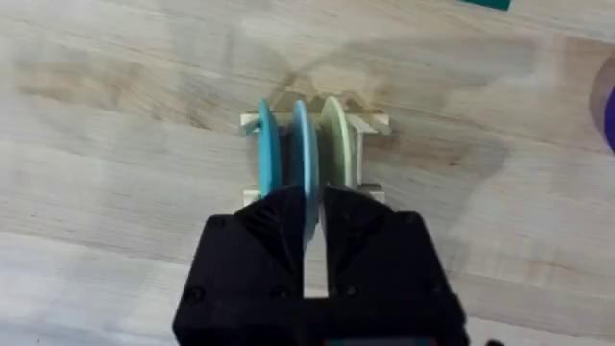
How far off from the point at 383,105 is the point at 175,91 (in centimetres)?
18.5

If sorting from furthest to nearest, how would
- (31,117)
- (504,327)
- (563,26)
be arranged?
(504,327), (31,117), (563,26)

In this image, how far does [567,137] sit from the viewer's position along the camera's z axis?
12.38 inches

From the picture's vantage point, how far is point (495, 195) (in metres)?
0.327

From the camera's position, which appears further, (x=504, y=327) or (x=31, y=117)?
(x=504, y=327)

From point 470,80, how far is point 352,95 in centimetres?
10.3

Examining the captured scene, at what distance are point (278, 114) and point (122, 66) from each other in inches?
5.62

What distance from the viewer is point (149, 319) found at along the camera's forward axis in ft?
1.179

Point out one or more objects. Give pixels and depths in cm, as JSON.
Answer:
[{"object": "small pale wooden dish rack", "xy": [364, 126], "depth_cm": 30.3}]

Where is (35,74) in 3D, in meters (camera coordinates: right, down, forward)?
(-0.245, -0.083, 0.310)

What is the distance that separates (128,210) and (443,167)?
29.9 centimetres

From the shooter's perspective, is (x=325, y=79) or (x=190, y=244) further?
(x=190, y=244)

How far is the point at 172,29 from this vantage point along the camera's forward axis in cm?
30.0

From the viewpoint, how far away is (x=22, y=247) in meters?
0.345

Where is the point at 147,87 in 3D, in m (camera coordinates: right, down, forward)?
(-0.145, -0.071, 0.311)

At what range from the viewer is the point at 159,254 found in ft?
1.129

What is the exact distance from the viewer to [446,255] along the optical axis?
340 millimetres

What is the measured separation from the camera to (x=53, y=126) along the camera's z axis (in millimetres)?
320
